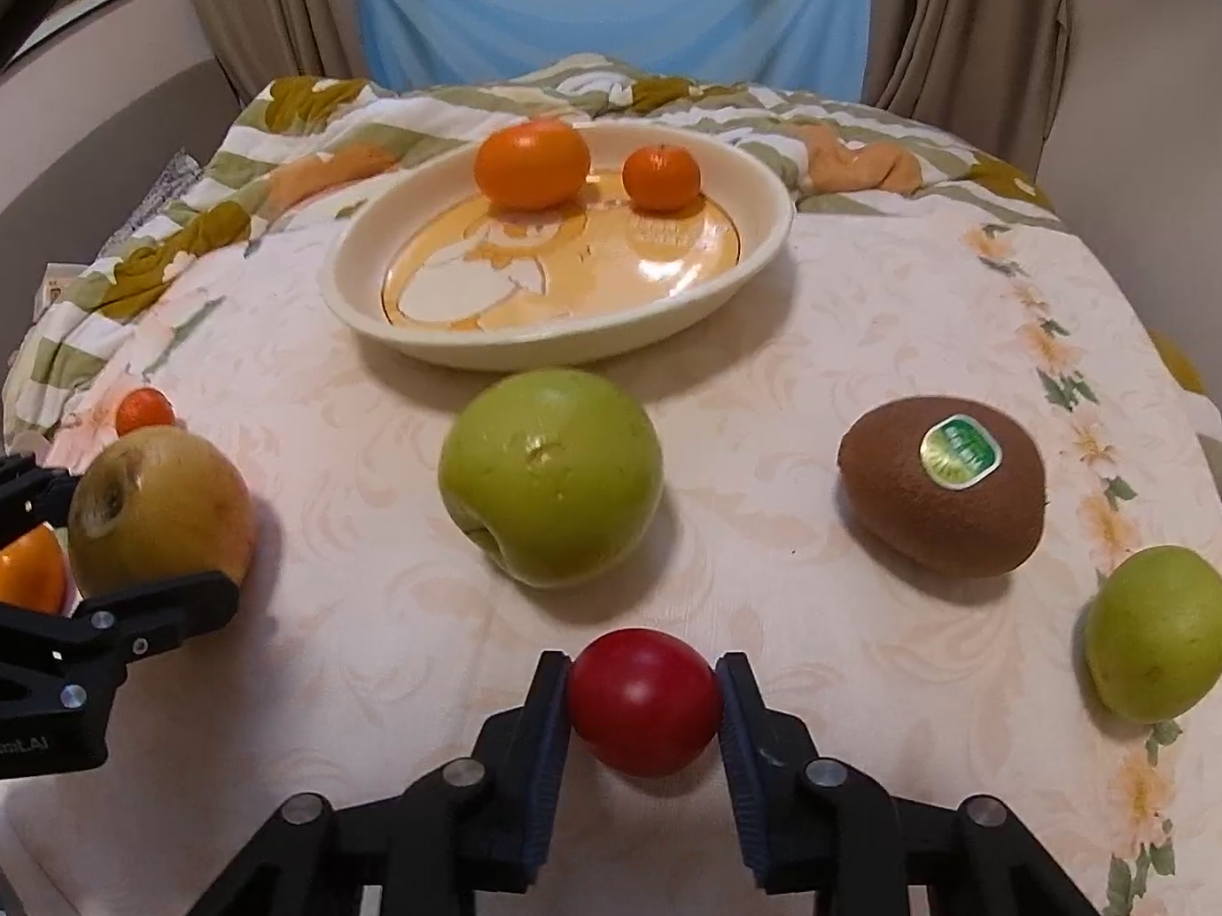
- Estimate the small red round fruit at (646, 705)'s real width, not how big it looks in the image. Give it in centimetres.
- Approximately 3.0 centimetres
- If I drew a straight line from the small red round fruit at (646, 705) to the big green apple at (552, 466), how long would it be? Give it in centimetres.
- Approximately 5.2 centimetres
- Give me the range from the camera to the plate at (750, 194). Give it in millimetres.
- Approximately 209 millimetres
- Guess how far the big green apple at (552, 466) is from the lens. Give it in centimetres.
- Approximately 11.1 centimetres
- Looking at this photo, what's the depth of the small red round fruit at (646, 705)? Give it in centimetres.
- Approximately 10.4 centimetres
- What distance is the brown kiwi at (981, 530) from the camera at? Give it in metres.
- Approximately 0.117 metres
